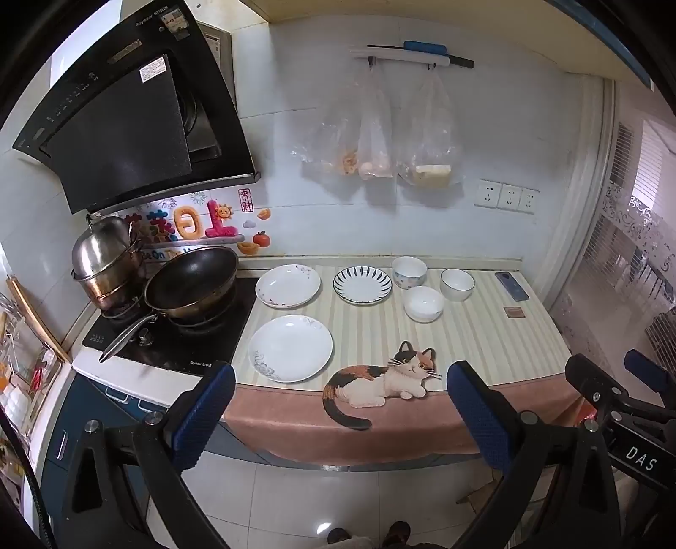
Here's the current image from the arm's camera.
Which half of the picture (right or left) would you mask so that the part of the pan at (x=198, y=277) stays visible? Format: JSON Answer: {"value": "right"}
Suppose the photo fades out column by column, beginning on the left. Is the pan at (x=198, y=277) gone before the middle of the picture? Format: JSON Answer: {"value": "yes"}
